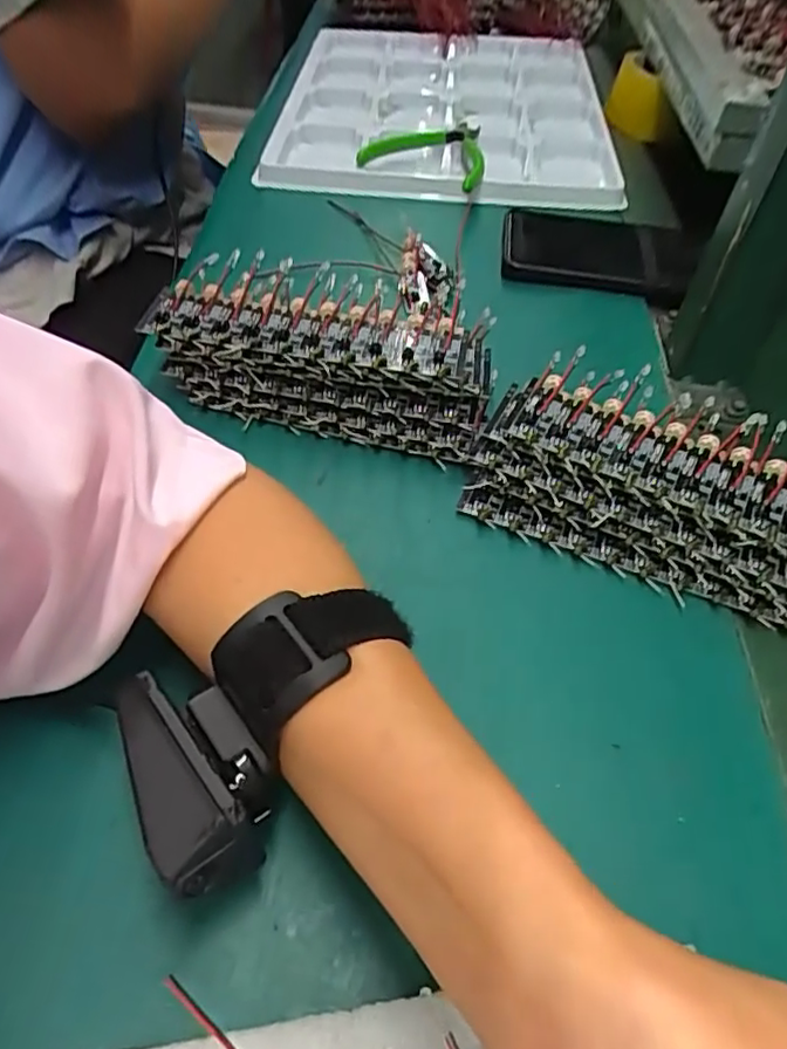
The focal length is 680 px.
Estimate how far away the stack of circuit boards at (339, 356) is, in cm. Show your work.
Edge pixels: (146, 318), (490, 390)
Physical span ≈ 18.9 cm
Apparent span = √((490 − 146)² + (390 − 318)²) = 351 px
Distance from the camera = focal length × physical span ÷ apparent span = 680 × 18.9 ÷ 351 = 36.6 cm
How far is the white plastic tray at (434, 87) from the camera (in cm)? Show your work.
Edge pixels: (253, 171), (627, 197)
Physical span ≈ 35.0 cm
Apparent span = √((627 − 253)² + (197 − 171)²) = 375 px
Distance from the camera = focal length × physical span ÷ apparent span = 680 × 35.0 ÷ 375 = 63.5 cm
